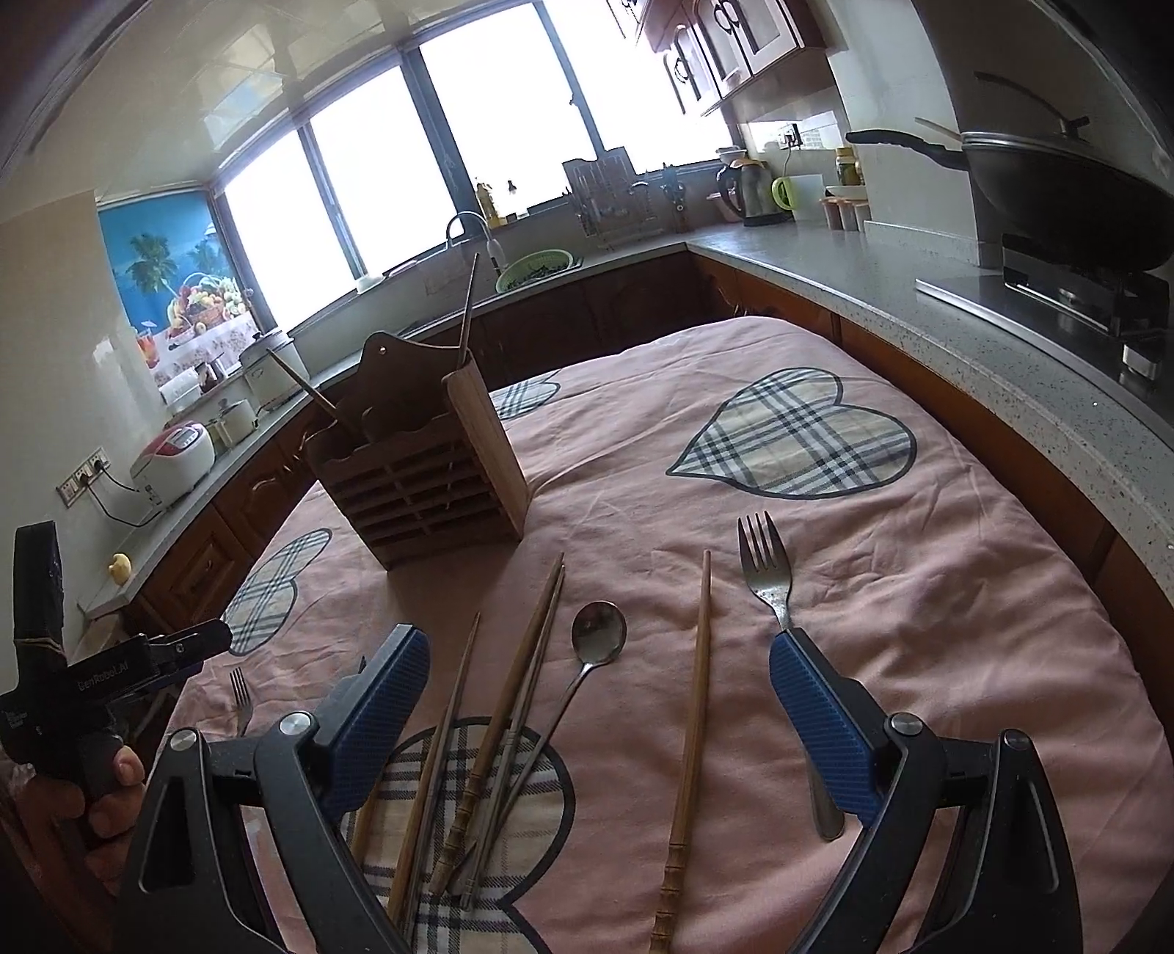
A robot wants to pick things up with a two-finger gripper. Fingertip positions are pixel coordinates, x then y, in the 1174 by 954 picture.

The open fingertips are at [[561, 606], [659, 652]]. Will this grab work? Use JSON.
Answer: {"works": true}

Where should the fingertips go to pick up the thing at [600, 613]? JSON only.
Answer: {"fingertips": [[551, 626], [657, 631]]}

